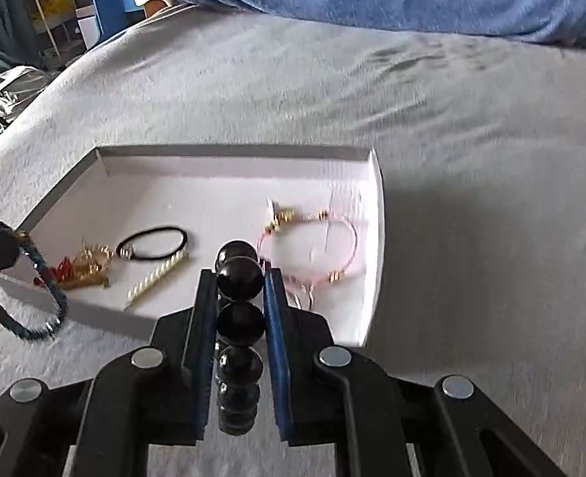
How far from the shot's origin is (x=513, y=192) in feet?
1.09

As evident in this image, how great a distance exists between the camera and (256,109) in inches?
19.23

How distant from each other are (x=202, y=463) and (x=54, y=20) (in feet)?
7.58

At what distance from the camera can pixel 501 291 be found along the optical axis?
258 mm

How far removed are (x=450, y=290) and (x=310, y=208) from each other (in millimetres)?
135

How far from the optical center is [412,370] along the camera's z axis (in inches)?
8.89

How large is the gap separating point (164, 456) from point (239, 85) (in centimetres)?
49.2

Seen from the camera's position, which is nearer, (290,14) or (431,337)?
(431,337)

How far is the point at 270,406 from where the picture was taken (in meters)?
0.22

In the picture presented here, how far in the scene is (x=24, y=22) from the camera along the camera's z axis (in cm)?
150.3

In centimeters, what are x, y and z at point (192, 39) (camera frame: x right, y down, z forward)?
(-20.8, -42.5, 75.1)

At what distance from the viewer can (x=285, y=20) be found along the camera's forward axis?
2.731 ft

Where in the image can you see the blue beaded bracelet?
[30,312]

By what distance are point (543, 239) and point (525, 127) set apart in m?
0.20

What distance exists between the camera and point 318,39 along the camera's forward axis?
2.247ft

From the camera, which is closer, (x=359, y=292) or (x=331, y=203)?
(x=359, y=292)

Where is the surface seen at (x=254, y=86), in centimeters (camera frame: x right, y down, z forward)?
(-5.2, -21.7, 53.4)

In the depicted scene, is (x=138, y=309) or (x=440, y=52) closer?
(x=138, y=309)
